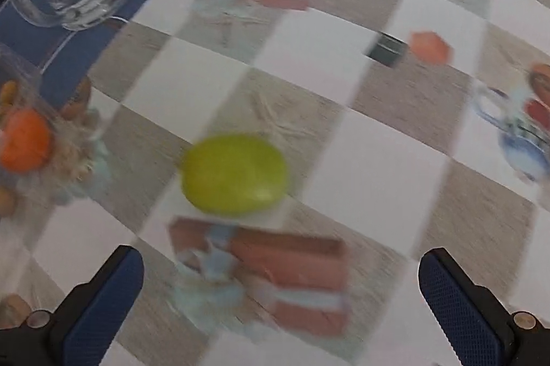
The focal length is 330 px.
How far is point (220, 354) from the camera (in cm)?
14.3
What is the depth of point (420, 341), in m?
0.136
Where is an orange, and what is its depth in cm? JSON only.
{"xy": [23, 140], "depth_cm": 16.8}
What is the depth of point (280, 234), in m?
0.164
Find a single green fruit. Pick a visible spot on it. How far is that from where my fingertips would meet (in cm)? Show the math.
Where the fingertips would meet: pixel (277, 237), depth ≈ 13.1 cm
Single green fruit: pixel (235, 174), depth ≈ 14.1 cm
Forward = object depth − fingertip depth = 14.1 − 13.1 = 1.0 cm
Right of the fingertips ≈ -1.8 cm
Down from the fingertips ≈ -2.4 cm
Total distance = √(forward² + right² + down²) = √(1.0² + (-1.8)² + (-2.4)²) = 3.2 cm
